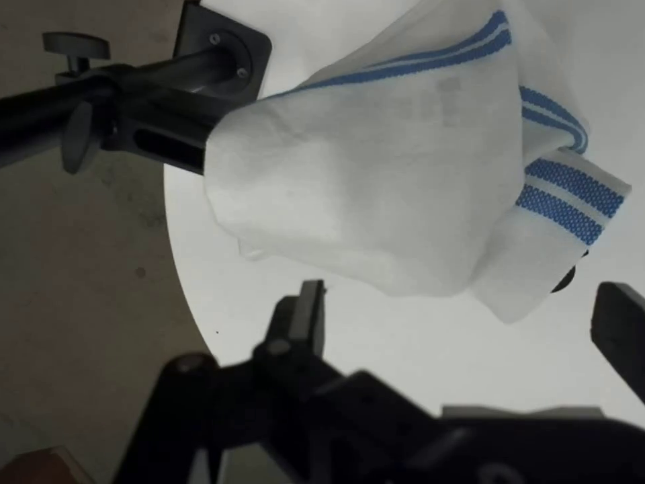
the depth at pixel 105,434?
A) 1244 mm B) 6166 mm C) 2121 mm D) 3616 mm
C)
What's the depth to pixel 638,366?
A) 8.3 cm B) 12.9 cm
B)
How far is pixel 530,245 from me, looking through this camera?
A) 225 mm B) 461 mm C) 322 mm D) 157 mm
A)
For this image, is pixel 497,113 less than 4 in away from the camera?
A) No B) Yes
A)
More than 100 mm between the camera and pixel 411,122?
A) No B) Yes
B)
